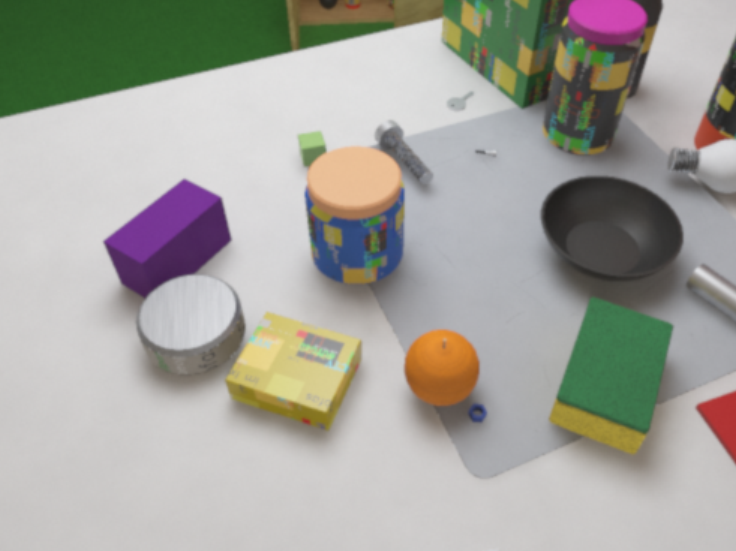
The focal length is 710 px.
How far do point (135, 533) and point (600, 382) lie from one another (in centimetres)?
35.4

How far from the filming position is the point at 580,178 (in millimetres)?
685

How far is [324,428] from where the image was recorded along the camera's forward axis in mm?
558

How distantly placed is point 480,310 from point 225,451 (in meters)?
0.246

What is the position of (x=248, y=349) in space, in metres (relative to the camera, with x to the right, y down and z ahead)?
(-0.096, 0.059, 0.576)

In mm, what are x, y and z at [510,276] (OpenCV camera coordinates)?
(133, 1, 655)

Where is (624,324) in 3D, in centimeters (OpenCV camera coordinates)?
(20.9, 4.0, 56.8)

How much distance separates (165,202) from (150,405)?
7.15 inches

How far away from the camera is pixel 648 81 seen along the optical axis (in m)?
0.858

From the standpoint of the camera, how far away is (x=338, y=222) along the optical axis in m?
0.590

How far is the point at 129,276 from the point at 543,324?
36.6cm

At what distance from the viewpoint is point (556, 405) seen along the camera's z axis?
1.751 feet

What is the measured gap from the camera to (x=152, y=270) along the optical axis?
2.013ft

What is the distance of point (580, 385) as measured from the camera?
53.2 centimetres

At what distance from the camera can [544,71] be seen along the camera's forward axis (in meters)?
0.793

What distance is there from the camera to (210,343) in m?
0.575
